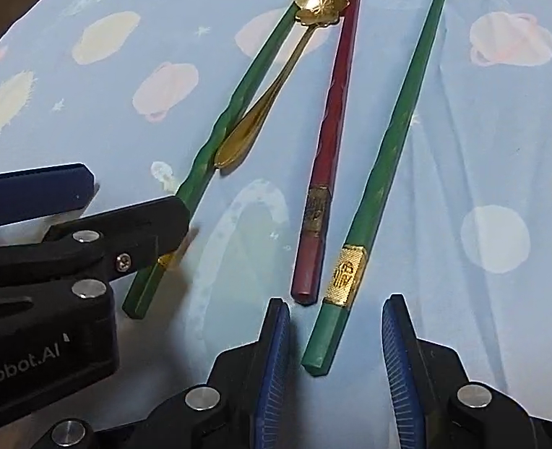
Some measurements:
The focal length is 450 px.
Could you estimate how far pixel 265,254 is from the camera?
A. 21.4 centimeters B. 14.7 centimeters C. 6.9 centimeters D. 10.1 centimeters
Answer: B.
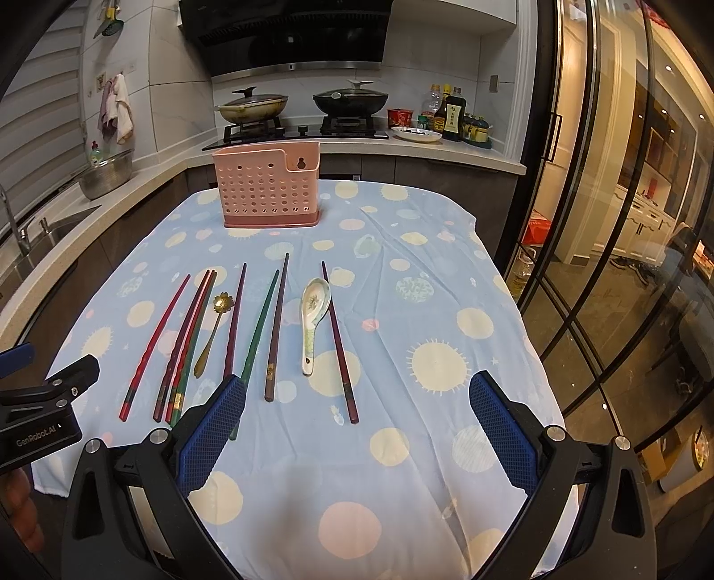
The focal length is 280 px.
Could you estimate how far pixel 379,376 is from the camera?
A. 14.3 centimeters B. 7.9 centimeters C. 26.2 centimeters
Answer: C.
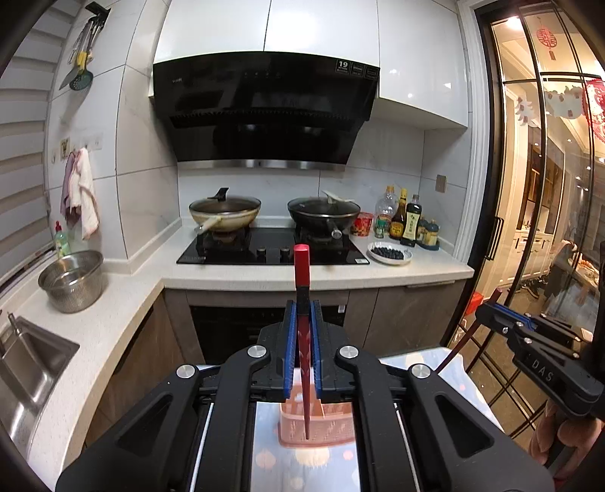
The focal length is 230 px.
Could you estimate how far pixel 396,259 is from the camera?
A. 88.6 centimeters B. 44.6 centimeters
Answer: A.
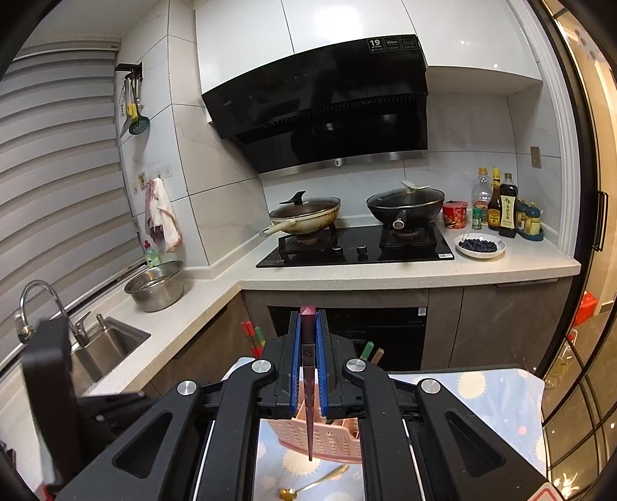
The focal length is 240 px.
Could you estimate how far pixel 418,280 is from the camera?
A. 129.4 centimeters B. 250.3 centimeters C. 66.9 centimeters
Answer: C.
